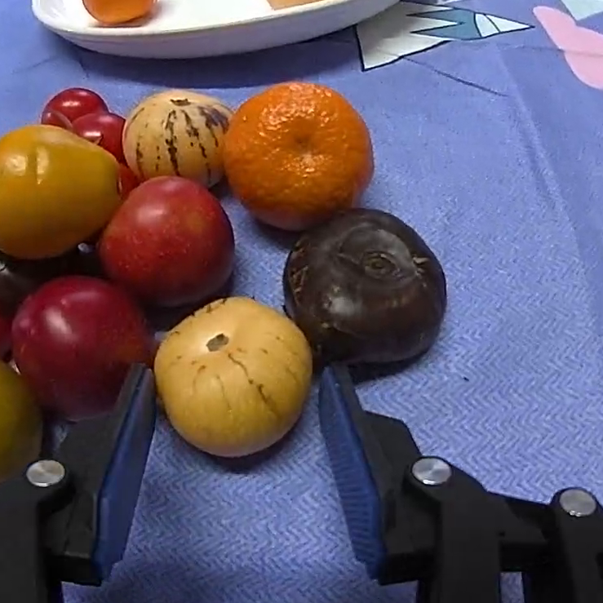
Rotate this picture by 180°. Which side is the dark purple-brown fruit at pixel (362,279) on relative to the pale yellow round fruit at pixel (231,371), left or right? left
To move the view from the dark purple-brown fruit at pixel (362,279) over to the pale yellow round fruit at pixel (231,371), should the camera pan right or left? left
